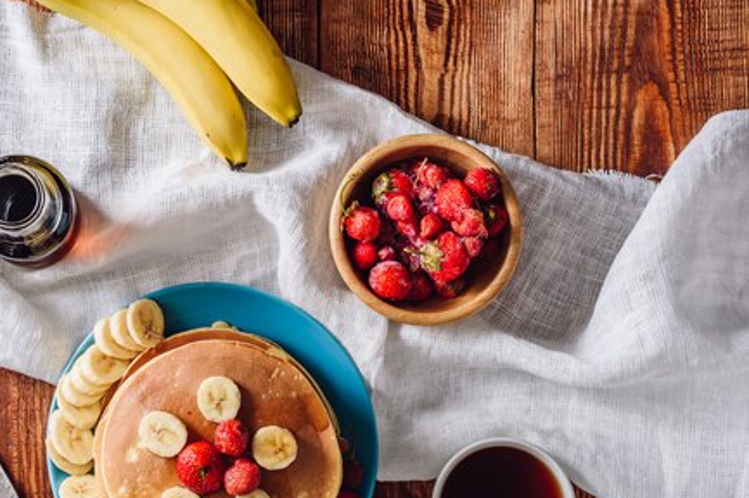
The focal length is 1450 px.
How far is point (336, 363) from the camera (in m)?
0.894
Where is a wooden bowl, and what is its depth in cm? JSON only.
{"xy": [474, 277], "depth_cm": 87.1}
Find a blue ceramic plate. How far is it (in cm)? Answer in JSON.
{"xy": [338, 393], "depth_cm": 89.9}
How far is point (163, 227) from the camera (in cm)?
90.7
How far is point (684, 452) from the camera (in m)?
0.911
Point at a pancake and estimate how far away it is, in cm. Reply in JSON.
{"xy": [256, 410], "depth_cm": 86.2}
